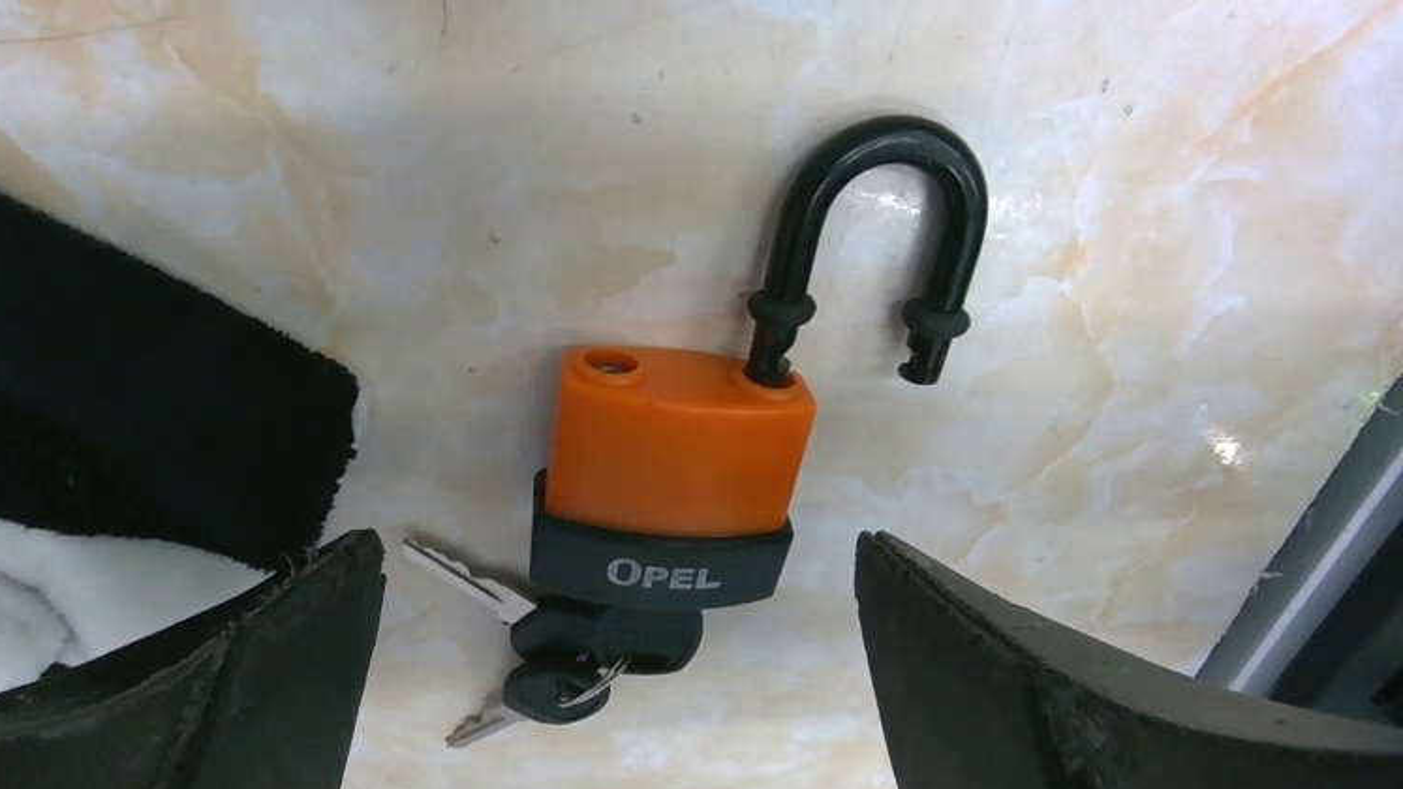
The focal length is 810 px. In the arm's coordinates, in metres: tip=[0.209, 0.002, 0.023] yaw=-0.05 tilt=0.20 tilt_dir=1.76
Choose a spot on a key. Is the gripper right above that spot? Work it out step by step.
Key: at (487, 590)
Spot straight below the gripper: (619, 556)
Gap right in the picture ≈ -0.029 m
Gap up in the picture ≈ -0.026 m
Picture right, in the arm's axes = (cos(yaw), sin(yaw)) = (cos(-0.05), sin(-0.05)) = (0.999, -0.050)
Picture up, in the arm's axes = (-sin(yaw), cos(yaw)) = (0.050, 0.999)
Move = gap right × picture right + gap up × picture up = -0.029 × (0.999, -0.050) + (-0.026) × (0.050, 0.999) = (-0.030, -0.025) m
Goal = tip + move = (0.209, 0.002) + (-0.030, -0.025) = (0.179, -0.023) m
Distance to move = √((-0.030)² + (-0.025)²) = 0.039 m
Lined up (within 0.02 m)? 0.039 ≥ 0.02, so no
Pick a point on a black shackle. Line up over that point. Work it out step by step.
Black shackle: at (896, 139)
Spot straight below the gripper: (619, 556)
Gap right in the picture ≈ 0.038 m
Gap up in the picture ≈ 0.071 m
Picture right, in the arm's axes = (cos(yaw), sin(yaw)) = (cos(-0.05), sin(-0.05)) = (0.999, -0.050)
Picture up, in the arm's axes = (-sin(yaw), cos(yaw)) = (0.050, 0.999)
Move = gap right × picture right + gap up × picture up = 0.038 × (0.999, -0.050) + 0.071 × (0.050, 0.999) = (0.042, 0.069) m
Goal = tip + move = (0.209, 0.002) + (0.042, 0.069) = (0.251, 0.071) m
Distance to move = √(0.042² + 0.069²) = 0.081 m
Lined up before the move (within 0.02 m)? 0.081 ≥ 0.02, so no
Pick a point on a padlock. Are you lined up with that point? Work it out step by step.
Padlock: at (663, 487)
Spot straight below the gripper: (619, 556)
Gap right in the picture ≈ 0.007 m
Gap up in the picture ≈ 0.018 m
Picture right, in the arm's axes = (cos(yaw), sin(yaw)) = (cos(-0.05), sin(-0.05)) = (0.999, -0.050)
Picture up, in the arm's axes = (-sin(yaw), cos(yaw)) = (0.050, 0.999)
Move = gap right × picture right + gap up × picture up = 0.007 × (0.999, -0.050) + 0.018 × (0.050, 0.999) = (0.008, 0.018) m
Goal = tip + move = (0.209, 0.002) + (0.008, 0.018) = (0.217, 0.020) m
Distance to move = √(0.008² + 0.018²) = 0.01970 m
Lined up (within 0.02 m)? 0.01970 < 0.02, so yes
